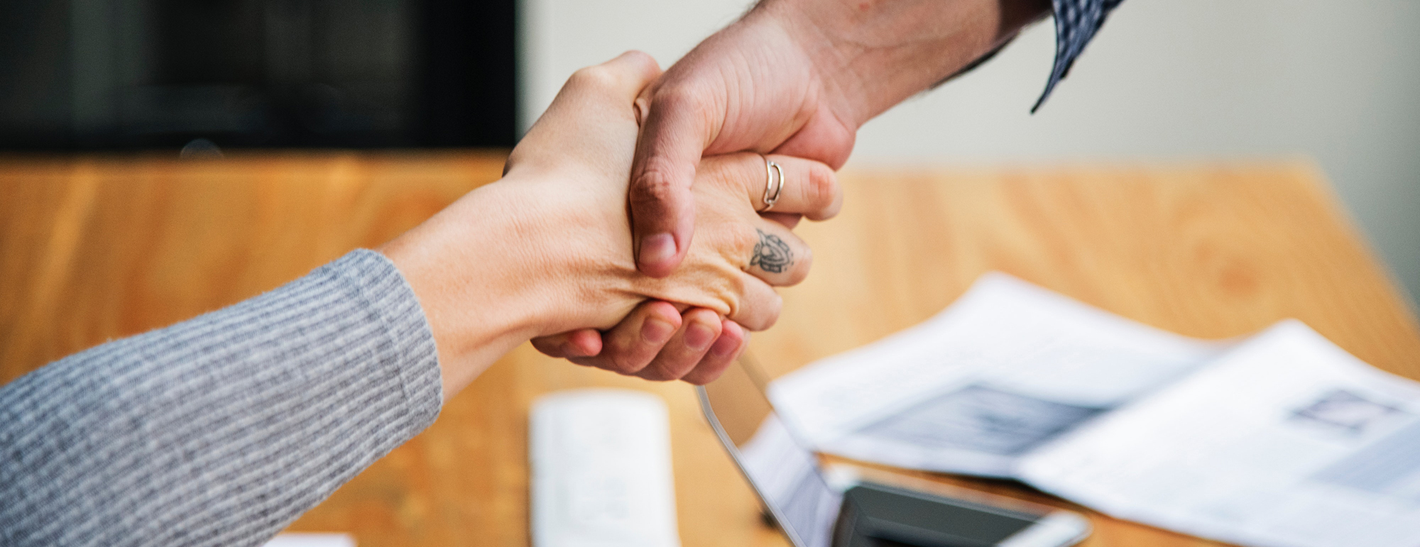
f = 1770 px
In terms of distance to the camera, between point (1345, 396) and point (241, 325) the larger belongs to point (1345, 396).
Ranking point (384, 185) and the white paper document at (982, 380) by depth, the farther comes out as point (384, 185).
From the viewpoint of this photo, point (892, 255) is 1.160 metres away.
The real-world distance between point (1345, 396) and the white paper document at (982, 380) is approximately 0.196 metres.
